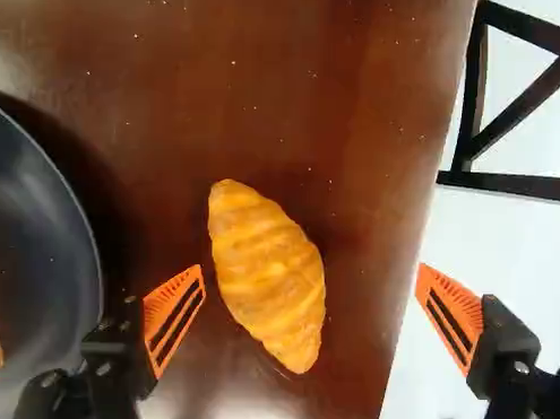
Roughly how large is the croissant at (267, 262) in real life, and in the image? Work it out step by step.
Actual size ≈ 12.7 cm
Endpoints: (254, 190), (288, 369)
Size in the image = sqrt((288 - 254)^2 + (369 - 190)^2) = 182 px
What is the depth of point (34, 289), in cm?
18.3
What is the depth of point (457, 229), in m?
1.010
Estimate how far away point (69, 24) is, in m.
0.163
